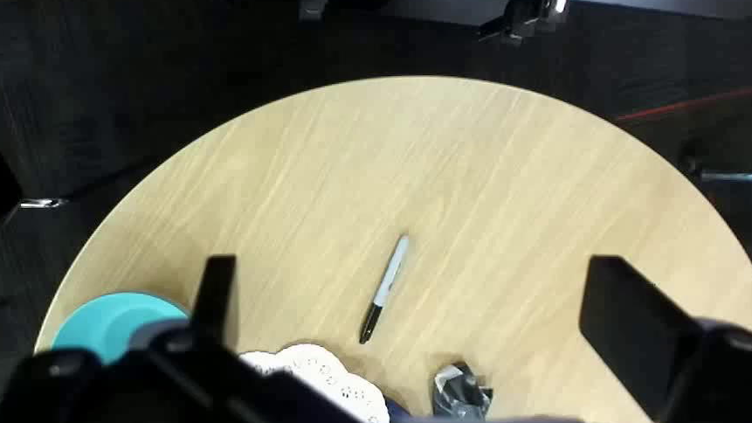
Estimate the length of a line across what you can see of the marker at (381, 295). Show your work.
Real span ≈ 13.4 cm
Edges: (361, 342), (407, 236)
Span in the image = √((407 - 361)² + (342 - 236)²) = 116 px
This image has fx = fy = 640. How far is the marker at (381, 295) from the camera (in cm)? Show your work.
Distance from the camera = focal length × real span / span in the image = 640 × 13.4 / 116 = 73.9 cm
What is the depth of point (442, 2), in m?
1.193
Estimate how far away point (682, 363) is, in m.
0.122
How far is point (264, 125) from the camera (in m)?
0.691
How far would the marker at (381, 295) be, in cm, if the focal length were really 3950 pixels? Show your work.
Distance from the camera = focal length × real span / span in the image = 3950 × 13.4 / 116 = 456.3 cm
